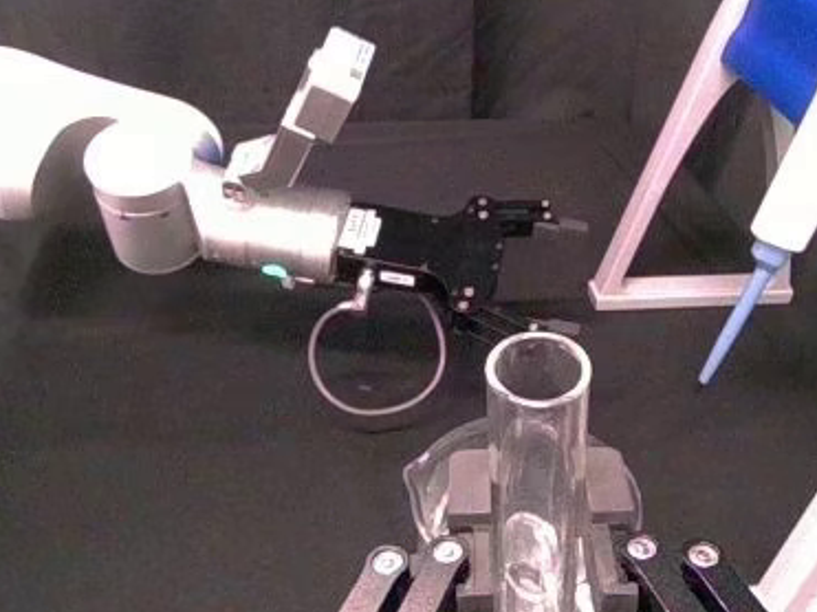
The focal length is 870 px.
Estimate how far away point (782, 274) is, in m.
0.69
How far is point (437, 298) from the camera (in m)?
0.53
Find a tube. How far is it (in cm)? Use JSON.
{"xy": [538, 370], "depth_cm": 16.6}
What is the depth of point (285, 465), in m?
0.52
